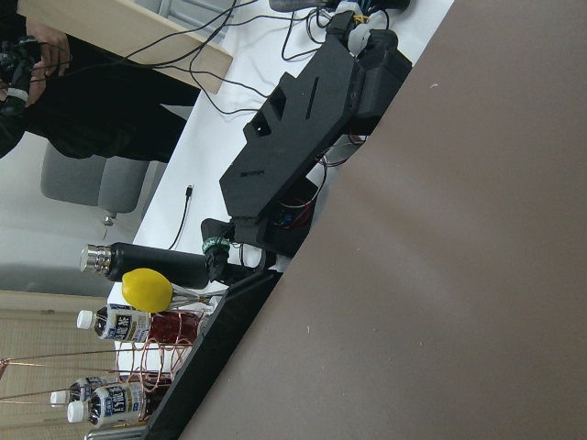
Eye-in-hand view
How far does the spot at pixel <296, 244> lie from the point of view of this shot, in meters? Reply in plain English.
The spot at pixel <296, 244> lies at roughly 0.527 meters from the camera.
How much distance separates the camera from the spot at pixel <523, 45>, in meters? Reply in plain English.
Along the camera's viewing axis, the spot at pixel <523, 45> is 0.330 meters out.
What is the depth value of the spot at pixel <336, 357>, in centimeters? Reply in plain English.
From the lens, the spot at pixel <336, 357> is about 42.0 centimeters away.
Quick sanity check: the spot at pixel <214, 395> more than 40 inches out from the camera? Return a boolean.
False
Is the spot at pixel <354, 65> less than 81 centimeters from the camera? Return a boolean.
True
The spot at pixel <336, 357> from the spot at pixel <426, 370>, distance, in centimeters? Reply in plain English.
The real-world distance between the spot at pixel <336, 357> and the spot at pixel <426, 370> is approximately 10.1 centimeters.
